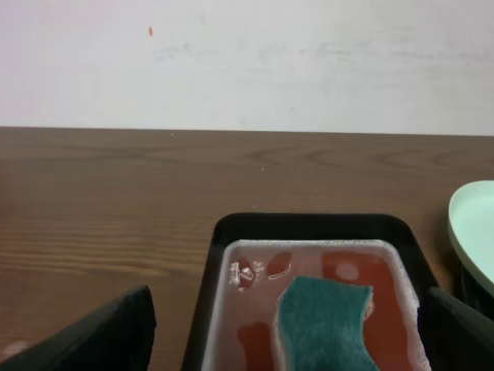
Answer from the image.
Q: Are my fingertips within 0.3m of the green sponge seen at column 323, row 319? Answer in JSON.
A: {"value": true}
